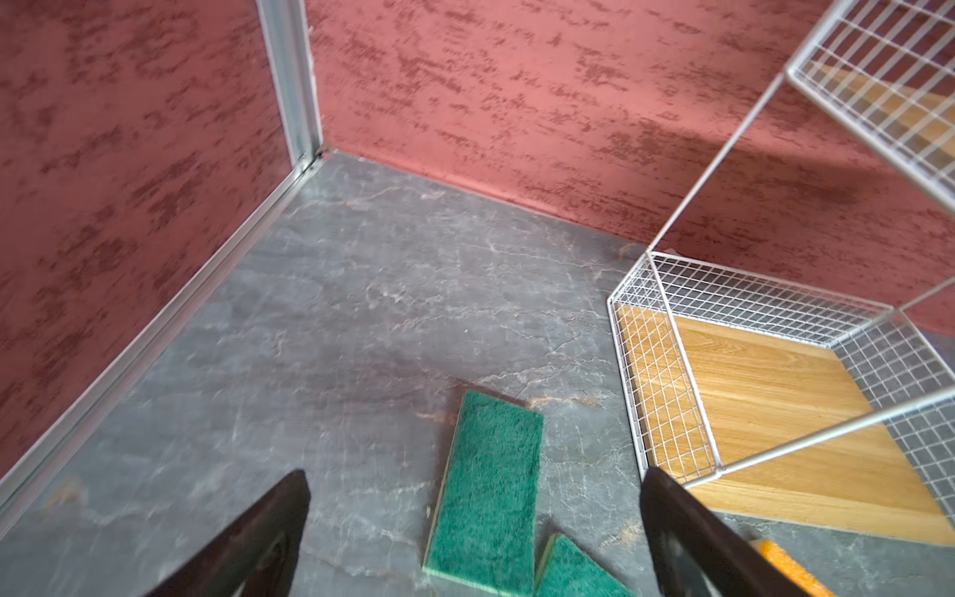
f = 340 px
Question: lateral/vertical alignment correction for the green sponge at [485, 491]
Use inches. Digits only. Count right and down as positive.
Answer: (0.4, 5.3)

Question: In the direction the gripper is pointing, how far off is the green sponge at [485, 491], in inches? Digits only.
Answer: 3.7

